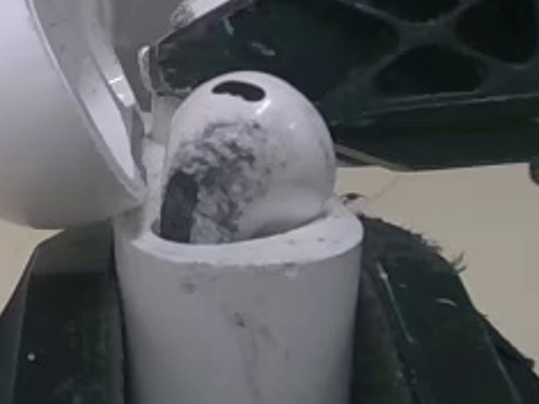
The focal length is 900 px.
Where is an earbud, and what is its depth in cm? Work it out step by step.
Location: (251, 159)
Endpoints: (166, 157), (333, 157)
Apparent size = 333 - 166 = 167 px
Physical size ~ 1.4 cm
Depth = focal length * physical size / apparent size = 900 * 1.4 / 167 = 7.5 cm
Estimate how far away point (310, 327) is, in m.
0.069
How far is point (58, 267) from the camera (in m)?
0.078
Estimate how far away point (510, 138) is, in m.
0.094
